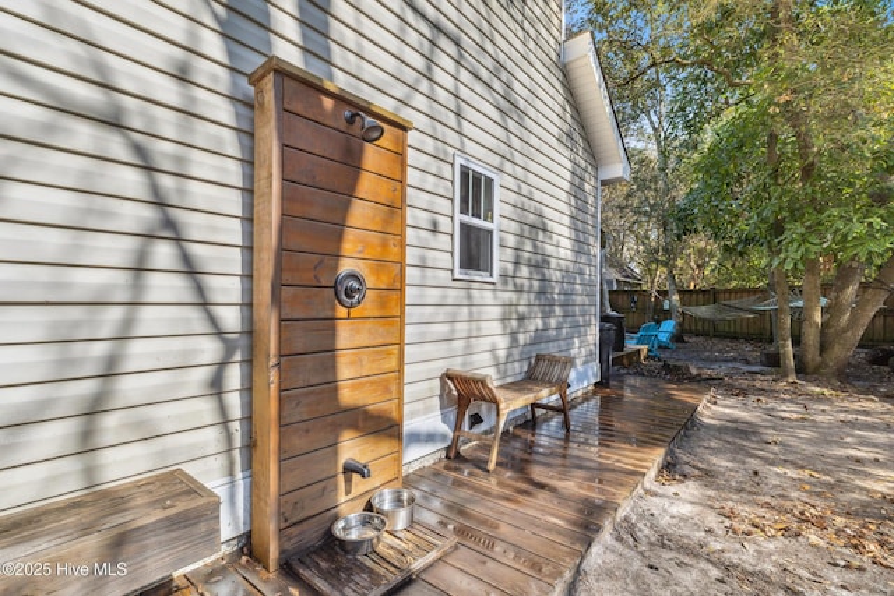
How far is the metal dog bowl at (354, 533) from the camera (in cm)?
223.2
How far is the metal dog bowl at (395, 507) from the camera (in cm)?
245.5
